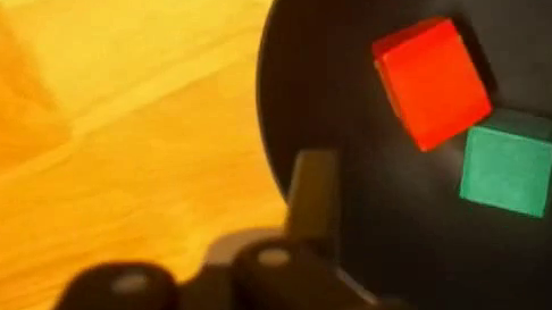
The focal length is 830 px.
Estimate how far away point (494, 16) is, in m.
0.328
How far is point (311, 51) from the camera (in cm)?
31.6
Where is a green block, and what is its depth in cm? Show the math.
Position in the image: (510, 152)
Opposite edges: (500, 207), (517, 113)
Span in the image = sqrt((517 - 500)**2 + (207 - 113)**2) = 96 px
True span ~ 3.9 cm
Depth = focal length * true span / span in the image = 830 * 3.9 / 96 = 33.7 cm
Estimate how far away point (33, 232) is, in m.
0.468
